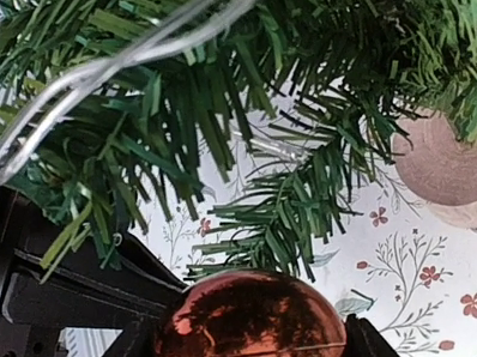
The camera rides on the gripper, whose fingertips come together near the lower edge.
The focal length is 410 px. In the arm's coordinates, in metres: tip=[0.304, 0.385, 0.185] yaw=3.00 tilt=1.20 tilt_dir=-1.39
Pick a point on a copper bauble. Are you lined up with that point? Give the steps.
Copper bauble: pixel (251, 337)
Where the gripper would land if lowered vertically: (249, 340)
Gap right in the picture ≈ 0.017 m
Gap up in the picture ≈ -0.003 m
Picture right, in the arm's axes = (cos(yaw), sin(yaw)) = (cos(3.00), sin(3.00)) = (-0.990, 0.141)
Picture up, in the arm's axes = (-sin(yaw), cos(yaw)) = (-0.141, -0.990)
Move = gap right · picture right + gap up · picture up = 0.017 · (-0.990, 0.141) + (-0.003) · (-0.141, -0.990) = (-0.016, 0.005) m
Target = tip + move = (0.304, 0.385) + (-0.016, 0.005) = (0.288, 0.390) m
Length of the move = √((-0.016)² + 0.005²) = 0.017 m
Lined up (within 0.02 m)? 0.017 < 0.02, so yes
